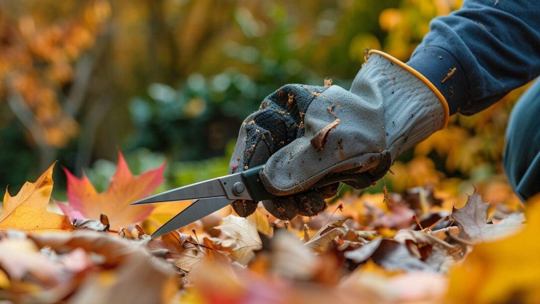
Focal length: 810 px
what is distance of the glove cuff @ 419,78 to the camera
In mm, please.
=> The depth is 718 mm.
Tell me how far into the scene the metal blade @ 201,191 sits, measured from the camera. In mm, please.
=> The metal blade @ 201,191 sits about 688 mm away.
What's the depth of the gardening glove @ 335,132 in this frame? In mm, please.
=> Maybe 680 mm.
Distance from the metal blade @ 201,191 to the glove cuff @ 419,78? In mm, please.
=> About 218 mm apart.
Give me the range from the camera to pixel 314,112. In mm, please.
=> Pixel 314,112 sits about 690 mm away.
Compute the depth of pixel 312,97 in camera coordinates. In mm, please.
=> Maybe 696 mm.
How much distance lies between pixel 385,167 and the gardening glove @ 335,132, point to point? In mm, please.
=> Close to 59 mm.
From the camera, how far is pixel 486,64? In mm, please.
=> Depth: 750 mm.
